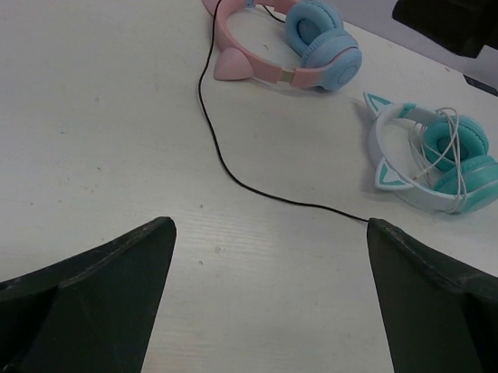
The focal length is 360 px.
If tape were laid horizontally from the left edge of the picture, which would it reach only using more tape, the headphones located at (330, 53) or the blue ear cup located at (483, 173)? The blue ear cup
Using screen coordinates where y increases downward, is the dy needed to move a cursor from the blue ear cup to the headphones negative or positive? Negative
If this photo were flipped upside down, would the blue ear cup appear above the cat ear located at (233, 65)? Yes
Should a gripper that must stay clear of the cat ear avoid moving right from the blue ear cup, as seen by the camera? No
If I rotate the picture 90 degrees clockwise, is the gripper below or above the headphones? Above
